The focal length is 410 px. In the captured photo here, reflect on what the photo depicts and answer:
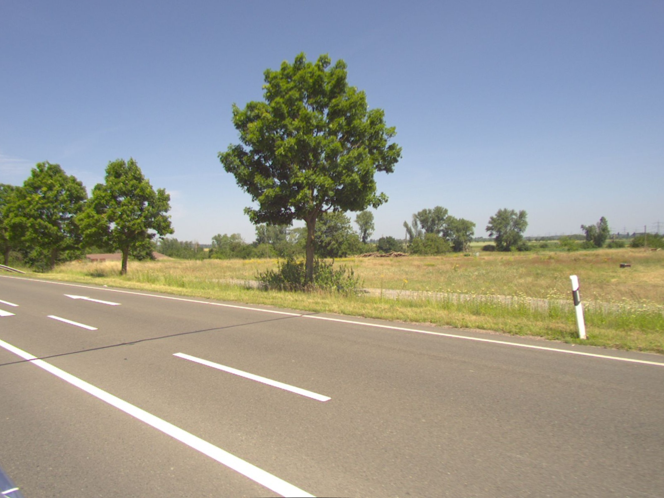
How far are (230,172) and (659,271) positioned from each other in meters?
28.6

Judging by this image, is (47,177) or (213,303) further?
(47,177)

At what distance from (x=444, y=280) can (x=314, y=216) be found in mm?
12270

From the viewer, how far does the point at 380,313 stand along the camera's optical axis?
9.80 metres

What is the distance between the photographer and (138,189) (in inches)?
964

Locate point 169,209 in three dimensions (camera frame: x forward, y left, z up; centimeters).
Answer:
(2577, 1037, 246)

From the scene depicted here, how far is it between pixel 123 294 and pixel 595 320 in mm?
14716

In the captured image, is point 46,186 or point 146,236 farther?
point 46,186

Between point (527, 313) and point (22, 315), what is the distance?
11928 millimetres

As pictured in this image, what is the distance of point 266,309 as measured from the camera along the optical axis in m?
10.8

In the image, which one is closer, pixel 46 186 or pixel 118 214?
pixel 118 214

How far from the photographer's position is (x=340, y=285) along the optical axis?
15.7 meters

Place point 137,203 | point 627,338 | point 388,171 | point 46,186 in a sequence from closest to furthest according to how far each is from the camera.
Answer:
point 627,338 < point 388,171 < point 137,203 < point 46,186

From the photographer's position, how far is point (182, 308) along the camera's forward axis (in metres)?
11.0

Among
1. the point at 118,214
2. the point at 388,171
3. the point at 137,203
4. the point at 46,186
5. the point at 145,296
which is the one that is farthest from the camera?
the point at 46,186

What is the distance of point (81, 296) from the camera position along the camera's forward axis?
14.3m

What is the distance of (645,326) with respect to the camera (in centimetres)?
806

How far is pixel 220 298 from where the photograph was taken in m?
13.4

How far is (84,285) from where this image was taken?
19889 millimetres

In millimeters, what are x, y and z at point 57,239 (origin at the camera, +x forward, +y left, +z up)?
(35986, 24874, 865)

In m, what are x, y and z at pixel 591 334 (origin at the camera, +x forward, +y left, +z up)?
(7.20, -4.30, -1.38)

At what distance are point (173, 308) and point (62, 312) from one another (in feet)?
8.95

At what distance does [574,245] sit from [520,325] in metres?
84.0
